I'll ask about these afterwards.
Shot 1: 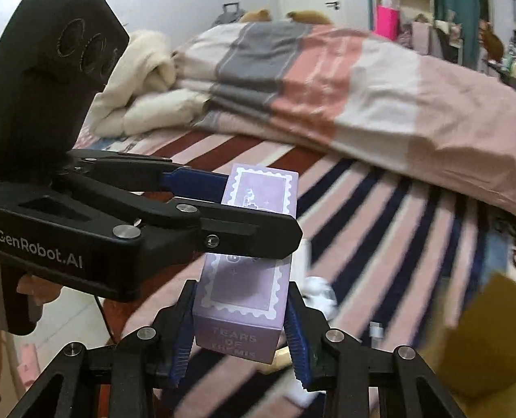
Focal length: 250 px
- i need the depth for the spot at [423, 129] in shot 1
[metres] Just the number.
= 0.38
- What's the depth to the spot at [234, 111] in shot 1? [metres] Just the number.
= 0.61
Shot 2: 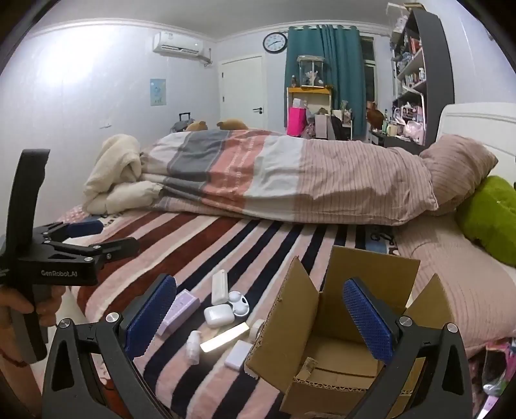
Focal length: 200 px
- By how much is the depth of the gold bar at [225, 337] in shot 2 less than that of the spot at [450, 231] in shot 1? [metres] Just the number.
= 0.08
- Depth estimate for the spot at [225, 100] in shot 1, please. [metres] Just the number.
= 0.61
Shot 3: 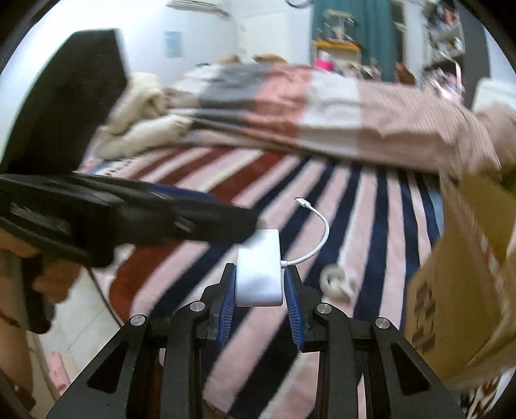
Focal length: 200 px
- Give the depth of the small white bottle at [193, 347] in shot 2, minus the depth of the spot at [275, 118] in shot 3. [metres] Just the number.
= -0.25
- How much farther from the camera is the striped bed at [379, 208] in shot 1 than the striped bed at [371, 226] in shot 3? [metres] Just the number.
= 0.11
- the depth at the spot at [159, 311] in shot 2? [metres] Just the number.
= 0.09
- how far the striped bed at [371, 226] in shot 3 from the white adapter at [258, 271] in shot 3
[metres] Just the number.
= 0.27
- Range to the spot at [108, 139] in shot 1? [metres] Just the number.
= 0.70
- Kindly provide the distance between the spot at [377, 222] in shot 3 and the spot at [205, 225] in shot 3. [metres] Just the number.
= 0.33
